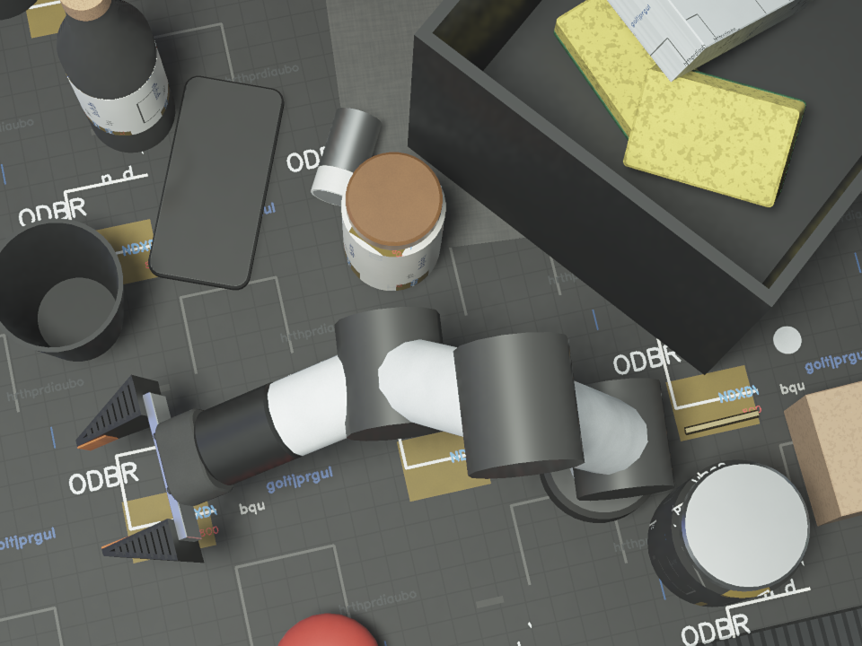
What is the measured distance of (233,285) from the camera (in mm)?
1272

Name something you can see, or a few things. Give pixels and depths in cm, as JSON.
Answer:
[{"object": "cup", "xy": [61, 290], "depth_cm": 127.2}, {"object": "battery", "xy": [345, 152], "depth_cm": 126.8}]

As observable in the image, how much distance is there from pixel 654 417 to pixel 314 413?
0.212 meters

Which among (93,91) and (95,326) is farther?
(95,326)

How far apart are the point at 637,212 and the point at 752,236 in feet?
0.777

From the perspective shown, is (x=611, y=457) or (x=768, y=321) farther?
(x=768, y=321)

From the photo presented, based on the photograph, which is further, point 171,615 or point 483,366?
point 171,615

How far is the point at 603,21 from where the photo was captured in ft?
4.254

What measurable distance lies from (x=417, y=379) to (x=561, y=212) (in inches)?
8.85

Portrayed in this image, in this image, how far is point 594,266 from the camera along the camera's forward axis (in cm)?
123.8

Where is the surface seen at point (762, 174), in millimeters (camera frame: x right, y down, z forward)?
(220, -98, 1236)

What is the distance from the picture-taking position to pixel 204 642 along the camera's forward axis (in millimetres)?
1231

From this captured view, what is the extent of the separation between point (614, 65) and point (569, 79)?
0.039m

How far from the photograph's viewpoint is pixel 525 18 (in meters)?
1.319

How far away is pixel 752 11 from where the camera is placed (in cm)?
123.4

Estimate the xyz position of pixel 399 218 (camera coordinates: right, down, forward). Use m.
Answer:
(-0.020, -0.065, 1.166)

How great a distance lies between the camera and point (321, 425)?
1.062 meters

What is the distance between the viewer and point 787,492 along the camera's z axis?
1134 millimetres
